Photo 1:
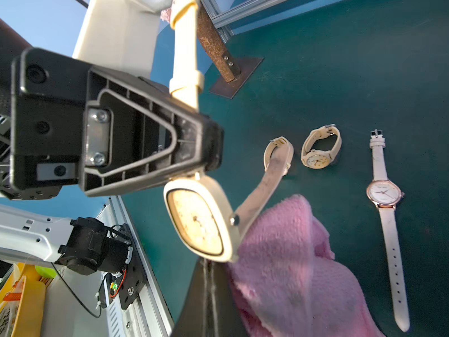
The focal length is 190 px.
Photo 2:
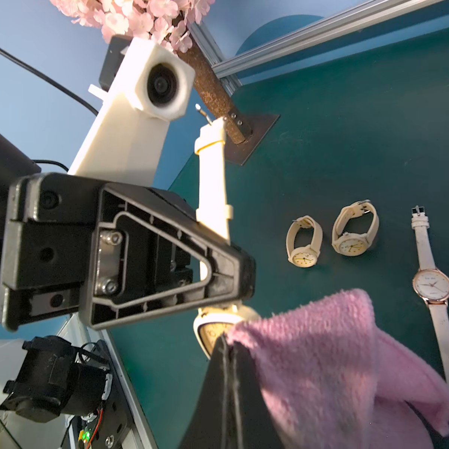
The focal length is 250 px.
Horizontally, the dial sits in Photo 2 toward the right.
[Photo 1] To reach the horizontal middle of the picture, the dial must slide left.
